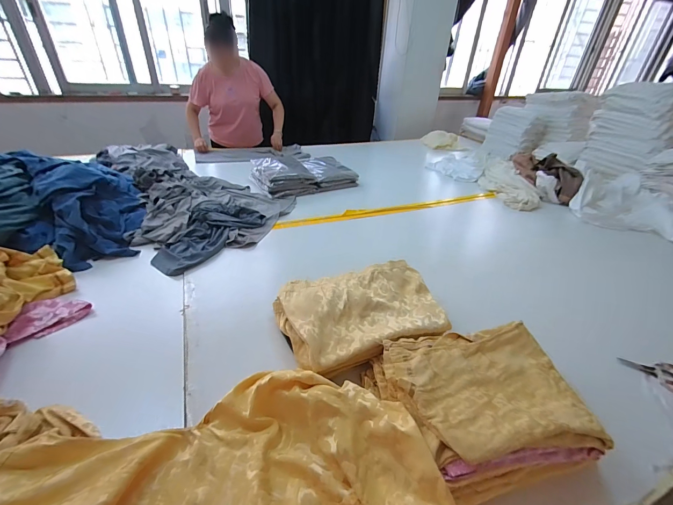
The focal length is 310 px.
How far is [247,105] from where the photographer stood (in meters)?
2.14

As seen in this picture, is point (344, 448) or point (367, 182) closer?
point (344, 448)

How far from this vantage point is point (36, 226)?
3.436 ft

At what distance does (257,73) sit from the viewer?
6.640ft

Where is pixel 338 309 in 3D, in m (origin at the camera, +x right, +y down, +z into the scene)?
(0.006, 0.142, 0.775)

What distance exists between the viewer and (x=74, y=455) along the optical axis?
542 millimetres

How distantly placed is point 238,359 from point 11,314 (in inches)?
23.11

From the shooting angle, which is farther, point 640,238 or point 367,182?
point 367,182

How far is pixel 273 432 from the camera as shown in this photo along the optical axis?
59.9 centimetres

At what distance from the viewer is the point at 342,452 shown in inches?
21.50

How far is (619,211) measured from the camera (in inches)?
59.45

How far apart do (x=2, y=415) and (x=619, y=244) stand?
2260mm

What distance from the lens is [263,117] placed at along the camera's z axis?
2245mm

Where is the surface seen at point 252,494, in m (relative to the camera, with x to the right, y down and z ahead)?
(-0.140, 0.401, 0.519)

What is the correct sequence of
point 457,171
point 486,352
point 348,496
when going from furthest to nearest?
point 457,171, point 486,352, point 348,496

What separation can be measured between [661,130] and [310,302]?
85.59 inches

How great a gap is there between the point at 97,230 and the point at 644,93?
9.084 feet

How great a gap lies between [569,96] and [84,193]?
284.1cm

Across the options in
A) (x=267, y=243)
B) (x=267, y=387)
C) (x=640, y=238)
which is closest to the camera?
(x=267, y=387)

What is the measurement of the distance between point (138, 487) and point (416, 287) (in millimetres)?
729

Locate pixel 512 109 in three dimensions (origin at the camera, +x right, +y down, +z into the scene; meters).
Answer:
(1.313, -1.069, 2.334)

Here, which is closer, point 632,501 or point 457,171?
point 632,501

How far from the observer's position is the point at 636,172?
1707 mm
